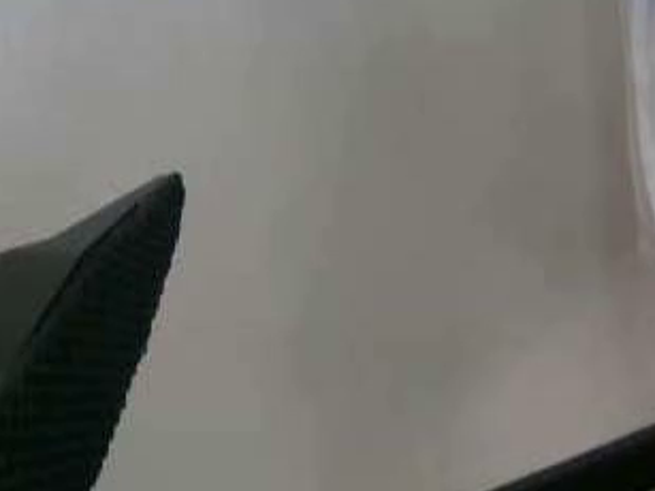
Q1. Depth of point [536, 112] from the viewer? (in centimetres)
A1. About 48.1 cm.

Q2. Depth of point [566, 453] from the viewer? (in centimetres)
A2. About 58.0 cm.

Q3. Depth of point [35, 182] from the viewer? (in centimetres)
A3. About 47.7 cm.

